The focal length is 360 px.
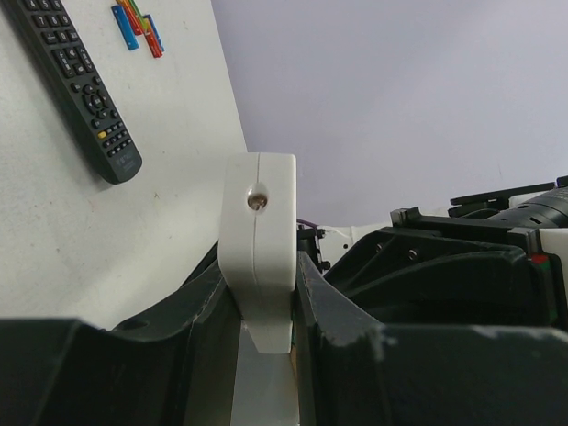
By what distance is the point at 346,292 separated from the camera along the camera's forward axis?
0.196 meters

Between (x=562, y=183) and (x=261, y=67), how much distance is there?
2.071 ft

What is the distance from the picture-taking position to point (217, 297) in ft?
0.303

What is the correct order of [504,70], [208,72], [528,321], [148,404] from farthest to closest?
[504,70]
[208,72]
[528,321]
[148,404]

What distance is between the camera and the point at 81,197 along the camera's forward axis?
278 millimetres

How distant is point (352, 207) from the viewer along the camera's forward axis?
83.7cm

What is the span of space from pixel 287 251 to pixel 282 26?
74.8 centimetres

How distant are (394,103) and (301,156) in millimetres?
225

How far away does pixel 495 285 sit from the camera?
154 mm

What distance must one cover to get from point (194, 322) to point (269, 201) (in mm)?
39

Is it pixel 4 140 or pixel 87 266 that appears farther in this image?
pixel 87 266

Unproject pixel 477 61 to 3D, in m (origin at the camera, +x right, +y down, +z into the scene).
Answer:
(0.385, -0.302, 0.717)

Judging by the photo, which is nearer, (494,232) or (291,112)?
(494,232)

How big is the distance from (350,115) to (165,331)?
29.99 inches

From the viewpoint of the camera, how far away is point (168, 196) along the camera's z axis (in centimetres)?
41.6

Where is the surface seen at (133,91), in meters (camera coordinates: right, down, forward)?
(-0.159, -0.128, 0.377)

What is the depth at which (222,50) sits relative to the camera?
0.723 meters

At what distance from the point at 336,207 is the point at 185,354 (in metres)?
0.793

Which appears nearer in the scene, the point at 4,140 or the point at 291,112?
the point at 4,140

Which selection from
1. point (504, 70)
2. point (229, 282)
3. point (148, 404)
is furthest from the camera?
point (504, 70)

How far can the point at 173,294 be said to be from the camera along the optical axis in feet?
0.311

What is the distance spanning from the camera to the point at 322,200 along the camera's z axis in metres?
0.839

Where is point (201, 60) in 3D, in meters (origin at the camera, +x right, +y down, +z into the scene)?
(-0.138, -0.255, 0.600)
